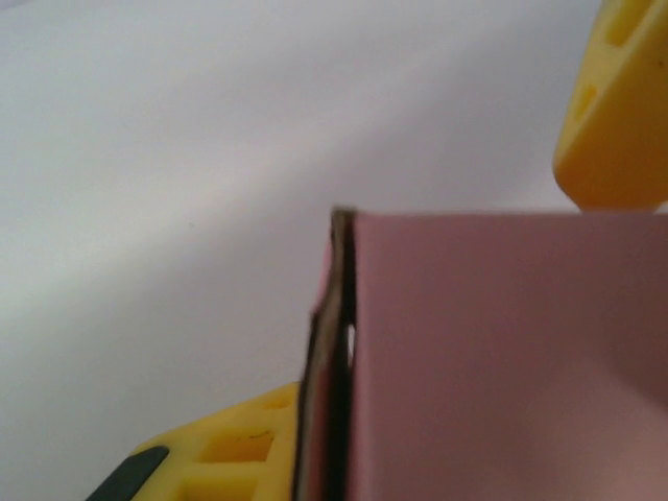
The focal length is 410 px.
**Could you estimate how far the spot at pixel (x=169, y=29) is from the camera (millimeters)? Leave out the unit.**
295

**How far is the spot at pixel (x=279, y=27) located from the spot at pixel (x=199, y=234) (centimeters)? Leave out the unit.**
18.6

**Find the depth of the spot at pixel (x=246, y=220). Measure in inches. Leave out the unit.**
7.2

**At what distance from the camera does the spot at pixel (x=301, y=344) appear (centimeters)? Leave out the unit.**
14.6

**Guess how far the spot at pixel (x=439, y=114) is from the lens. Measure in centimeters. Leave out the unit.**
21.9

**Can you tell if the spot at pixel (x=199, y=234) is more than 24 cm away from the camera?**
No

